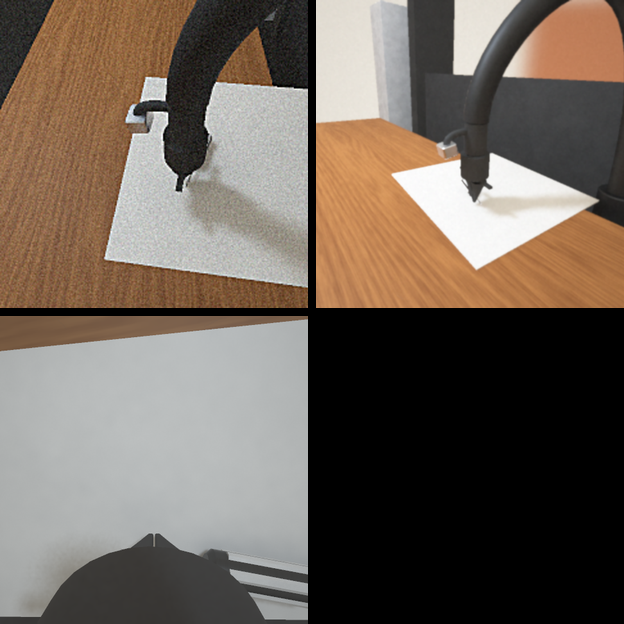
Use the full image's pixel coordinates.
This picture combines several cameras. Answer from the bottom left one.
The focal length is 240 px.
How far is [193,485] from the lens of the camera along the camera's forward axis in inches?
5.26

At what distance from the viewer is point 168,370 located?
120mm

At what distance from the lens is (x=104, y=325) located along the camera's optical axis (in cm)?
11.8

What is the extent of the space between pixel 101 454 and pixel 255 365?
91 millimetres

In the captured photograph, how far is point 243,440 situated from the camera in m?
0.13

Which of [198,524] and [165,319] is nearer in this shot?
[165,319]

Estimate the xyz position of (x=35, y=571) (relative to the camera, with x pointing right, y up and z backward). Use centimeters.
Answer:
(-7.4, -6.4, -14.6)

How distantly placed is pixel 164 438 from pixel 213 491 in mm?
41

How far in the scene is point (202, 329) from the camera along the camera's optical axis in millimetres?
119

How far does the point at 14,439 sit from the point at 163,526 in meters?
0.10

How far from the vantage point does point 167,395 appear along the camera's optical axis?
12.3 centimetres

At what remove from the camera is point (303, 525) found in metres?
0.14

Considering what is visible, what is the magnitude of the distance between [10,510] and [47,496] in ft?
0.08

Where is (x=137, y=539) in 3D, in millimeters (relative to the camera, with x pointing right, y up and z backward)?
(-10, -42, -141)

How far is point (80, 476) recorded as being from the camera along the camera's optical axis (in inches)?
5.22
